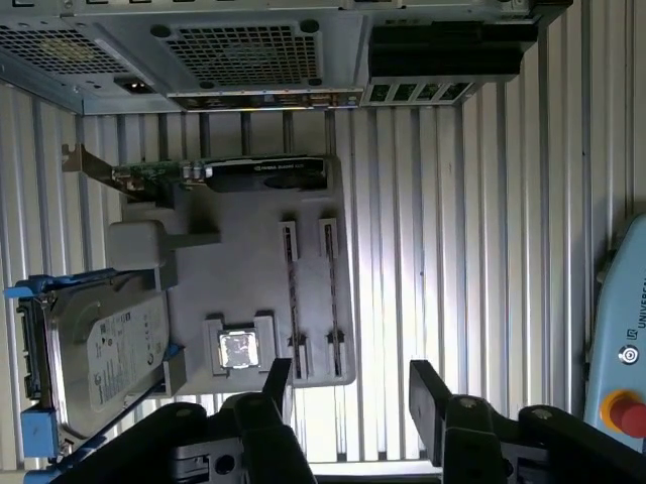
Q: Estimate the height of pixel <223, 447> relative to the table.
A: 11.4 inches
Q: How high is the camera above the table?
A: 14.8 inches
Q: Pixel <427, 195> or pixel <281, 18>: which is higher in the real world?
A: pixel <281, 18>
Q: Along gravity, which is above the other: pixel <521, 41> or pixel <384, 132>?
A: pixel <521, 41>
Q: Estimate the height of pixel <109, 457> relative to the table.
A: 11.8 inches
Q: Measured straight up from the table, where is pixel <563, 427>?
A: 11.1 inches
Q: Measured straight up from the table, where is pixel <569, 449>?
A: 11.3 inches
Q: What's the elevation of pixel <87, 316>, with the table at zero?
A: 4.8 inches
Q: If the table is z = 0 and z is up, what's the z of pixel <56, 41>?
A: 4.6 inches
